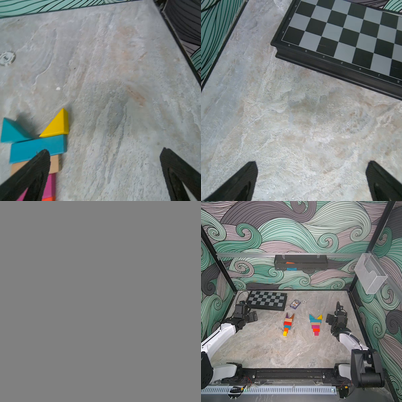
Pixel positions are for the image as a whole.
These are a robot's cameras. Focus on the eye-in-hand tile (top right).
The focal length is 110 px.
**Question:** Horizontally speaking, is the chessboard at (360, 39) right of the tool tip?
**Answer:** Yes

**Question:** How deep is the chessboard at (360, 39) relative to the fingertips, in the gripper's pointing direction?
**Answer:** Ignoring sideways offset, the chessboard at (360, 39) is ahead of the fingertips along the gripper's pointing direction by 22.4 centimetres.

